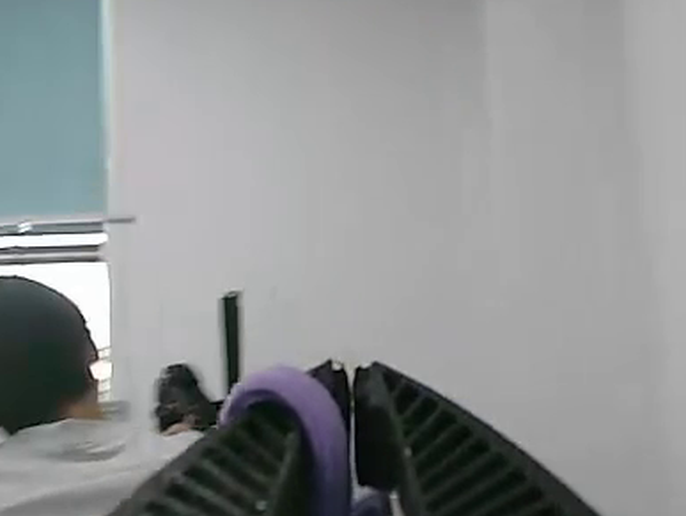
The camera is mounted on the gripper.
The camera depth at the spot at (x=548, y=298) is 168 cm.
In this image, the depth of the spot at (x=100, y=117) is roughly 209 cm.
Between the spot at (x=619, y=277) and the spot at (x=282, y=61), the one more in the foreground is the spot at (x=619, y=277).
From where the picture was taken, the spot at (x=561, y=217) is about 167 cm away.
The spot at (x=160, y=71) has a depth from the camera of 207 cm.
Judging by eye, the spot at (x=194, y=123) is 205 cm from the camera.
As the crow flies, the spot at (x=160, y=71) to the spot at (x=282, y=61) is 32 cm.
